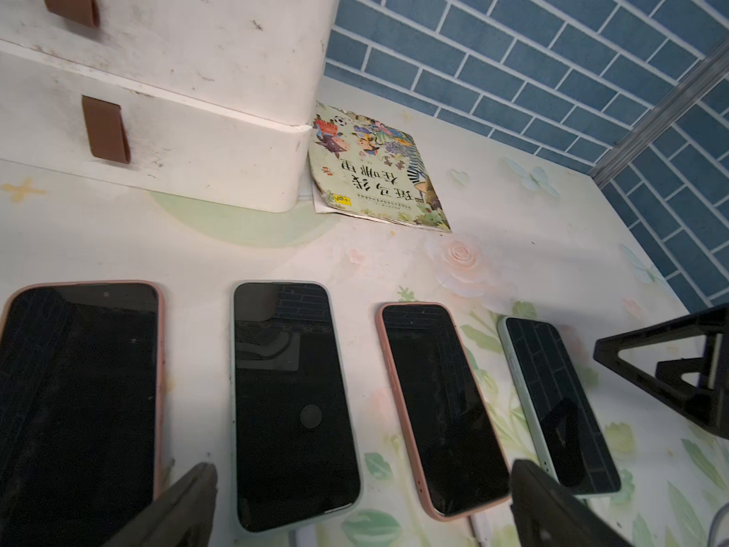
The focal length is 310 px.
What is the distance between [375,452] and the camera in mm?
196

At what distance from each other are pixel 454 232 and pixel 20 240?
0.368 metres

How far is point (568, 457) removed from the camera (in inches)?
9.49

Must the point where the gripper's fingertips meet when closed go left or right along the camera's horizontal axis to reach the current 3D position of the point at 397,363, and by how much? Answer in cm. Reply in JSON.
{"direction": "right", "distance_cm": 2.5}

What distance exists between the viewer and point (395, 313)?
0.254 metres

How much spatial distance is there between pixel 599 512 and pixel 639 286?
0.375 metres

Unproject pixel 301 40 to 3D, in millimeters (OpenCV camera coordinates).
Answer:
(-40, -136, 201)

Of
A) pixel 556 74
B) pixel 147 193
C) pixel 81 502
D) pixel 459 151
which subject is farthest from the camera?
pixel 556 74

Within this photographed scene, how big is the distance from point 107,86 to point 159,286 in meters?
0.121

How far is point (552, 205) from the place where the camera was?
52.0cm

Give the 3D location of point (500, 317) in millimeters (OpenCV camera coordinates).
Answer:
(141, 44, 316)

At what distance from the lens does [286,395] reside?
0.187m

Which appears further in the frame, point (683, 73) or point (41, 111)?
point (683, 73)

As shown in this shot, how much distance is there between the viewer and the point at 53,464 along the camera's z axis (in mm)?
135

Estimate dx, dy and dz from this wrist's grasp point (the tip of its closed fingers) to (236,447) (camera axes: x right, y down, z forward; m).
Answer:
(-0.070, 0.033, 0.070)

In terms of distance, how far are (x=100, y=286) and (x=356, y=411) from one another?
17.8 centimetres

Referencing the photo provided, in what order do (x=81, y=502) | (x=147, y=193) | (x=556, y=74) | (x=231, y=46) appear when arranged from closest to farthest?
(x=81, y=502) → (x=231, y=46) → (x=147, y=193) → (x=556, y=74)

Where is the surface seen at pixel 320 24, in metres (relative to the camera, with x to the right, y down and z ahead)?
(-0.028, -0.143, 0.198)

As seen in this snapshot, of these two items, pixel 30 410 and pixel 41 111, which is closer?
pixel 30 410

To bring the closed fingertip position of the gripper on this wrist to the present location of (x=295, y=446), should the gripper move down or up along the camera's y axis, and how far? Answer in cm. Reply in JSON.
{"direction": "down", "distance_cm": 3.8}

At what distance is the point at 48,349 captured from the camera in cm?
16.0

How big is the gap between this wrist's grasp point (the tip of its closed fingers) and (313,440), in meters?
0.099

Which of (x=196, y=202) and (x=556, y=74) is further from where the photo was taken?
(x=556, y=74)

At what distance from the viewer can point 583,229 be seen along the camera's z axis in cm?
51.3

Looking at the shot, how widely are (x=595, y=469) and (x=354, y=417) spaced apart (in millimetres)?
211

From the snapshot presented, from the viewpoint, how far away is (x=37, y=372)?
0.153 meters

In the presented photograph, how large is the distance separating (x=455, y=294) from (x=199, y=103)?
0.260 metres
